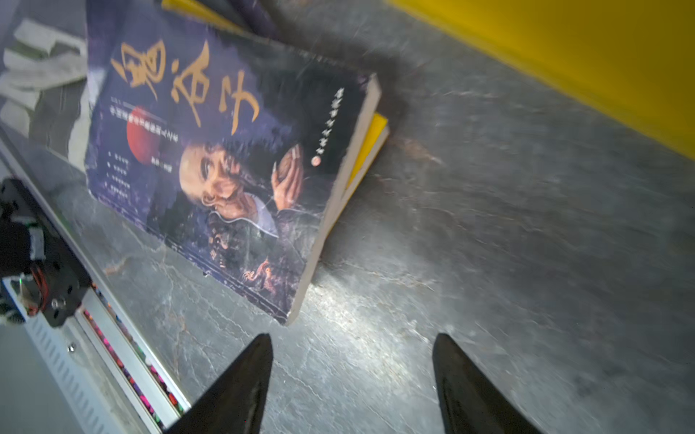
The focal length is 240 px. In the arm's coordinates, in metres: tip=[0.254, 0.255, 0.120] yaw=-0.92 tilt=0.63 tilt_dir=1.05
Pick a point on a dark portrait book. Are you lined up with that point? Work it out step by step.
Dark portrait book: pixel (225, 157)
Spot straight below the gripper: (382, 292)
Gap right in the picture ≈ -0.095 m
Gap up in the picture ≈ 0.088 m
Picture right, in the arm's axes = (cos(yaw), sin(yaw)) = (cos(-0.92), sin(-0.92)) = (0.606, -0.796)
Picture up, in the arm's axes = (-sin(yaw), cos(yaw)) = (0.796, 0.606)
Move = gap right · picture right + gap up · picture up = -0.095 · (0.606, -0.796) + 0.088 · (0.796, 0.606) = (0.012, 0.129) m
New position = tip + move = (0.254, 0.255) + (0.012, 0.129) = (0.266, 0.384) m
Length of the move = √(0.012² + 0.129²) = 0.130 m
Lined up (within 0.02 m)? 0.130 ≥ 0.02, so no
